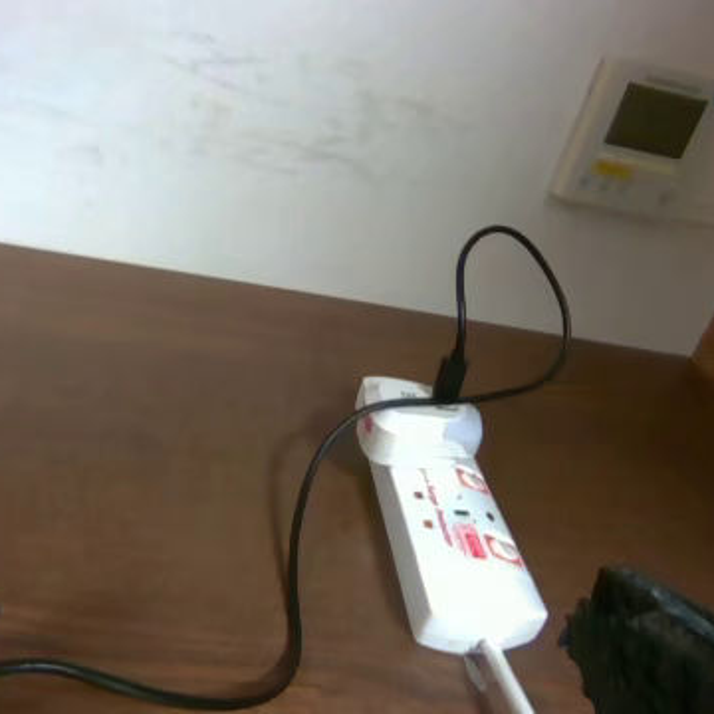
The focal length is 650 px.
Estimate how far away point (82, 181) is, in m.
0.574
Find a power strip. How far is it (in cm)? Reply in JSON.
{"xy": [473, 597], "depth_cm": 30.2}
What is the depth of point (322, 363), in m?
0.524
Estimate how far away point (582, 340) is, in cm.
69.6
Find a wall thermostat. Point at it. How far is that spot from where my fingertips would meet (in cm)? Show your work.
Where the fingertips would meet: at (282, 591), depth ≈ 9.5 cm
Wall thermostat: at (653, 165), depth ≈ 61.1 cm
Forward = object depth − fingertip depth = 61.1 − 9.5 = 51.6 cm
Right of the fingertips ≈ 35.4 cm
Down from the fingertips ≈ -21.6 cm
Straight-line distance = √(forward² + right² + down²) = √(51.6² + 35.4² + (-21.6)²) = 66.2 cm
